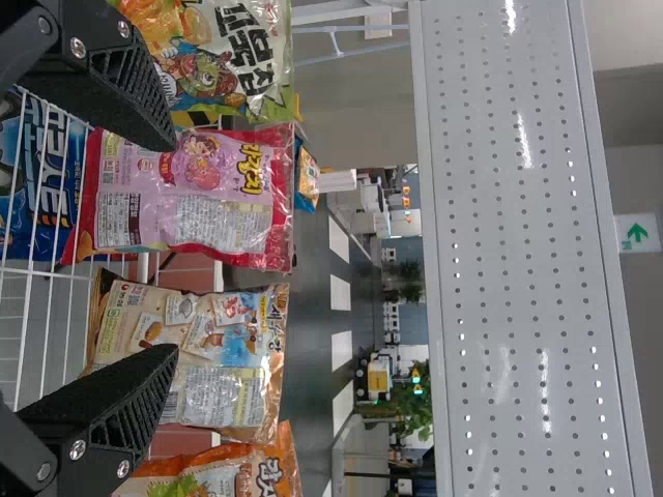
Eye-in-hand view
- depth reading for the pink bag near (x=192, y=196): 43.5 centimeters
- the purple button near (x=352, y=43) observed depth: not in view
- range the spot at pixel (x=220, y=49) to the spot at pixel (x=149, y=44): 7.4 centimeters
